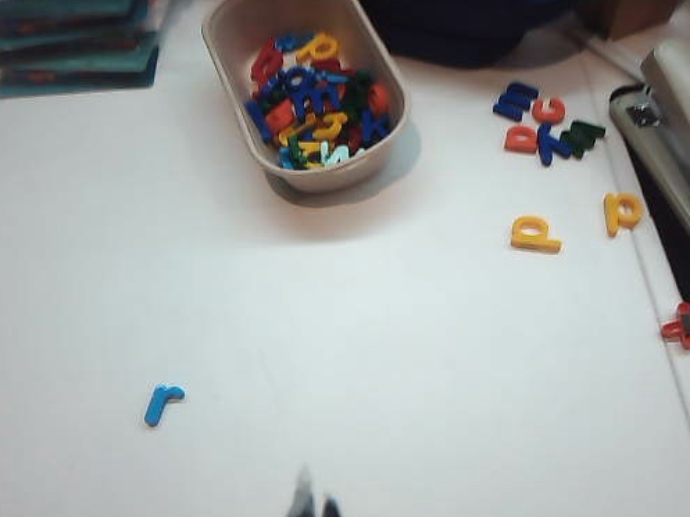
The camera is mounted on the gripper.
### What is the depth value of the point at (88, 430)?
37.1 centimeters.

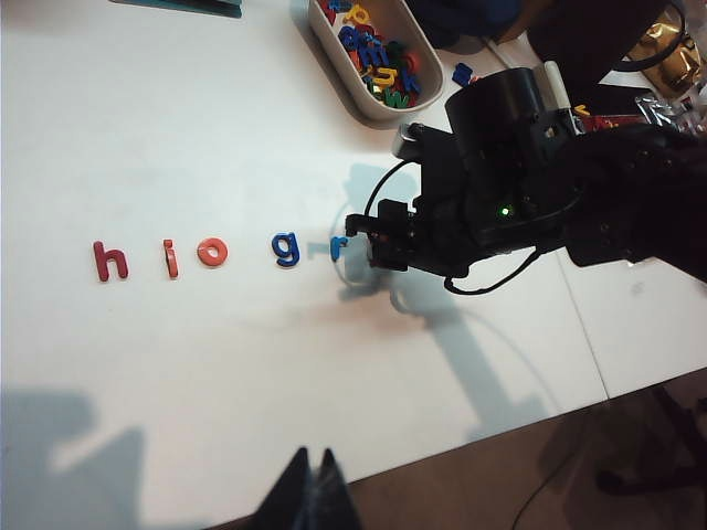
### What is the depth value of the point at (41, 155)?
40.3 centimeters.

